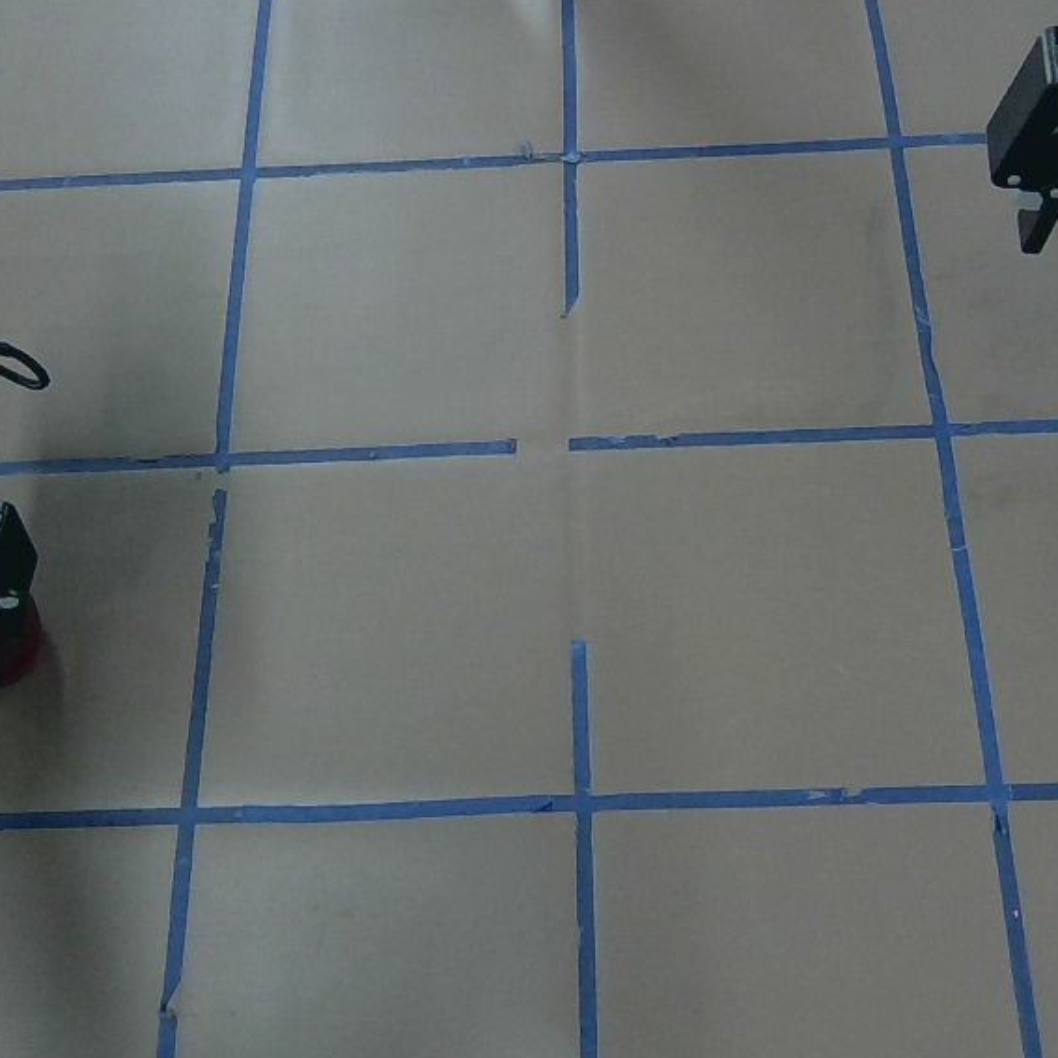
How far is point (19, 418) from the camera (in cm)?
91.4
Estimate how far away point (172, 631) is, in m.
0.843
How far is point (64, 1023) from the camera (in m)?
0.747
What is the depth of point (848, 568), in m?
0.836
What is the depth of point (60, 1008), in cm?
75.2
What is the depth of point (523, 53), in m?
1.030
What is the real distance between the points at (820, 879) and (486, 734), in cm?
21.6
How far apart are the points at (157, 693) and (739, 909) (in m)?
0.385
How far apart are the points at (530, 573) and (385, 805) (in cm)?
17.1
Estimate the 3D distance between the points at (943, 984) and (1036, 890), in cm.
7.6
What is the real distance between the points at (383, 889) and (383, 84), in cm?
60.9
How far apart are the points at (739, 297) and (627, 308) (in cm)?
8.0
